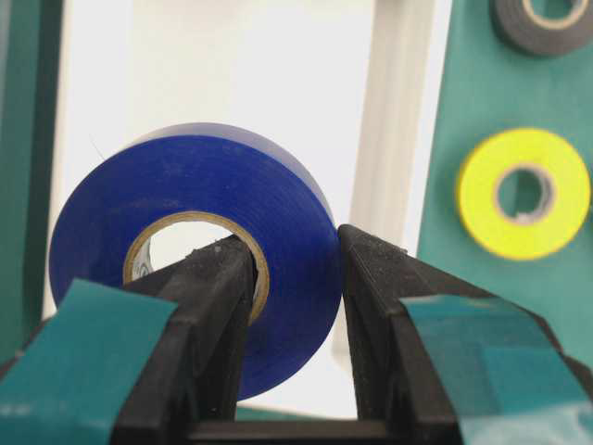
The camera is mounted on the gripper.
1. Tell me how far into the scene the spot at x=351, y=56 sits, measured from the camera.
approx. 14.6 inches
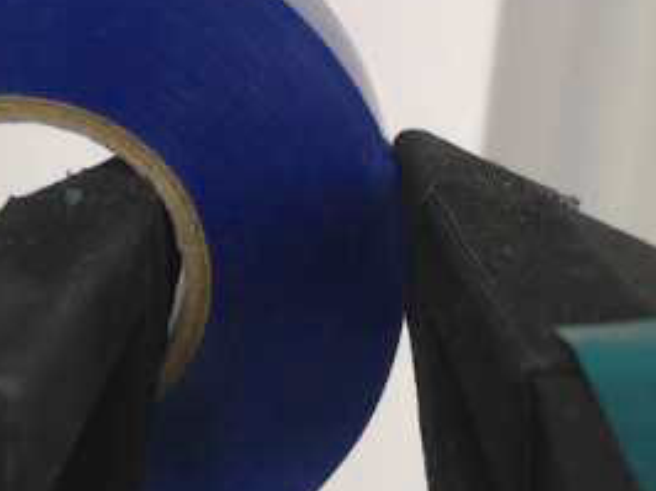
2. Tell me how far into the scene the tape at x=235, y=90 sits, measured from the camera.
approx. 5.5 inches
